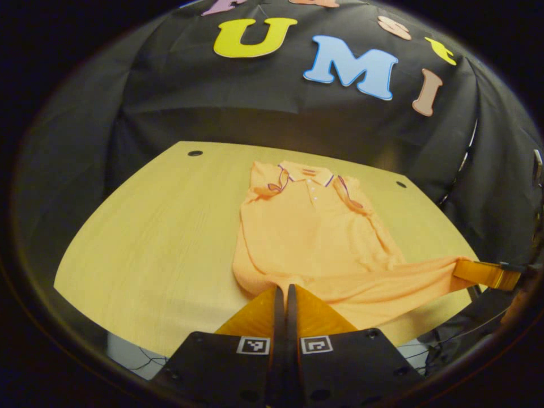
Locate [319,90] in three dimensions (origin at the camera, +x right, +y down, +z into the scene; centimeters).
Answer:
(18.3, -53.2, 59.2)

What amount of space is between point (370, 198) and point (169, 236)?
550mm

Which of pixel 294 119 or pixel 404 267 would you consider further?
pixel 294 119

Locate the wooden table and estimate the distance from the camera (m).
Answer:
(159, 238), 0.289 m

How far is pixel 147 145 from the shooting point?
2.518ft

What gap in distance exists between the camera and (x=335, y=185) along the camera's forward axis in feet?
1.671

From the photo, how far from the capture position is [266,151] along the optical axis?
73.3cm

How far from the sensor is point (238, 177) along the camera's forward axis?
0.517 meters

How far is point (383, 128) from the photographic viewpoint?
2.120 ft

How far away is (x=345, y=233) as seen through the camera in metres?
0.355

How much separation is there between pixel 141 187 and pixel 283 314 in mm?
510

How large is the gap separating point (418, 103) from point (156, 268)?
106.5 cm

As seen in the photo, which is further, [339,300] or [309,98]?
[309,98]

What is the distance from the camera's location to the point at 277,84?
591 millimetres

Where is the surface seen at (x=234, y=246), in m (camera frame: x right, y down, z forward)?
(-0.067, 0.084, 0.304)

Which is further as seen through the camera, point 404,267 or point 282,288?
point 404,267

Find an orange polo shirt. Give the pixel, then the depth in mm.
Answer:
[312,238], 339 mm

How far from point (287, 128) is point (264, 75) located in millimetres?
292

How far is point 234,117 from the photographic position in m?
0.690
